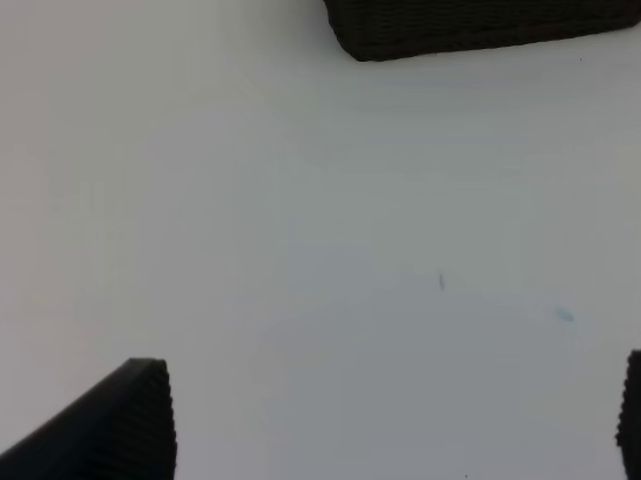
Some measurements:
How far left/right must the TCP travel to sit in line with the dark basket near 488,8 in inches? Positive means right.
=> 2.8
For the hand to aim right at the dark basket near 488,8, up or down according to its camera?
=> up
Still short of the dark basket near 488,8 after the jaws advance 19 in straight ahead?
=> no
